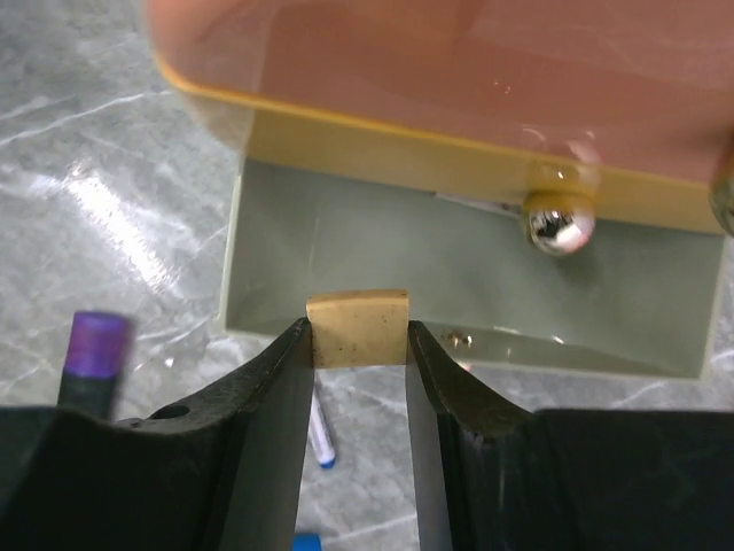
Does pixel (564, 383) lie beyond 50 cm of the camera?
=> Nope
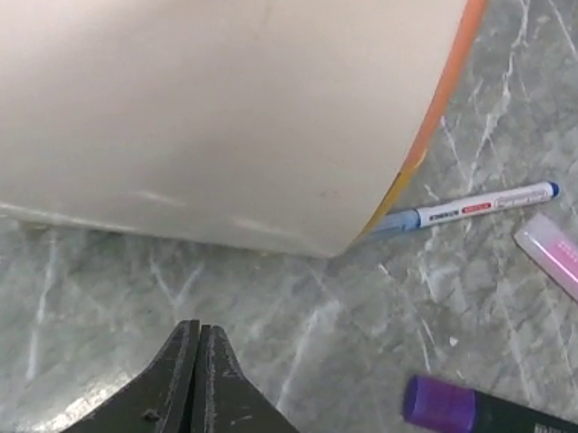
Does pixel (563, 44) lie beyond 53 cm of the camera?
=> Nope
